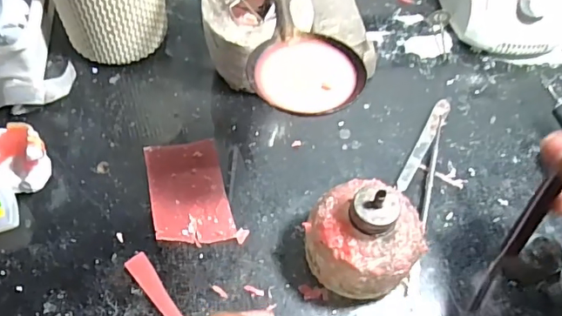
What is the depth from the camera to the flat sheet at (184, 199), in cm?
37.4
